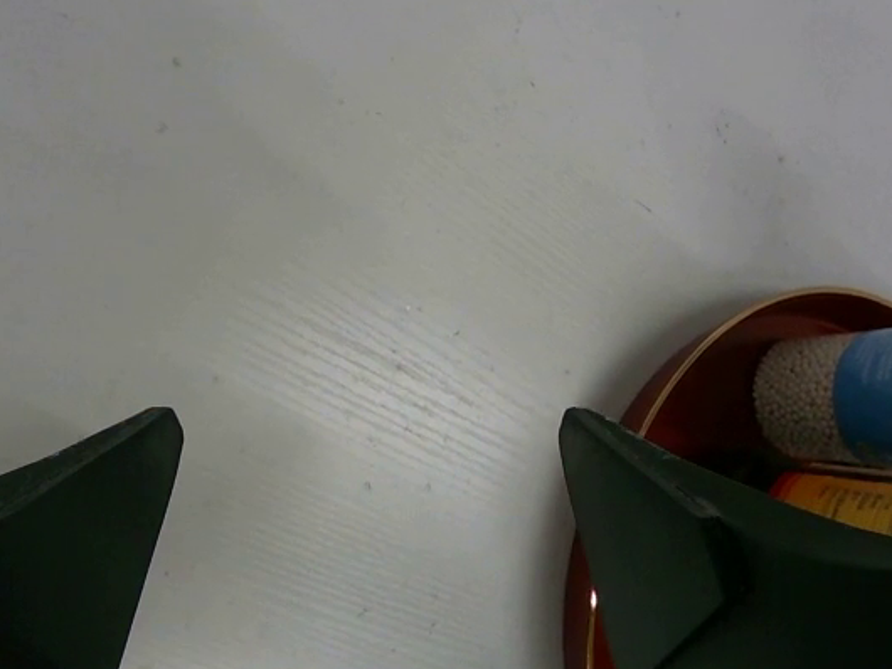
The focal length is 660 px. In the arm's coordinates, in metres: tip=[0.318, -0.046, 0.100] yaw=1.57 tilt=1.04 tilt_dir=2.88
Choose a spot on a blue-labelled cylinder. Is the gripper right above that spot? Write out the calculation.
Blue-labelled cylinder: pixel (872, 394)
Where the gripper would land: (272, 422)
Offset right in the image ≈ 0.227 m
Offset up in the image ≈ 0.011 m
Image right, in the arm's axes = (cos(yaw), sin(yaw)) = (cos(1.57), sin(1.57)) = (0.001, 1.000)
Image up, in the arm's axes = (-sin(yaw), cos(yaw)) = (-1.000, 0.001)
Move = offset right × image right + offset up × image up = 0.227 × (0.001, 1.000) + 0.011 × (-1.000, 0.001) = (-0.011, 0.227) m
Goal = tip + move = (0.318, -0.046) + (-0.011, 0.227) = (0.307, 0.181) m
Length of the move = √((-0.011)² + 0.227²) = 0.227 m
Lined up (within 0.02 m)? 0.227 ≥ 0.02, so no
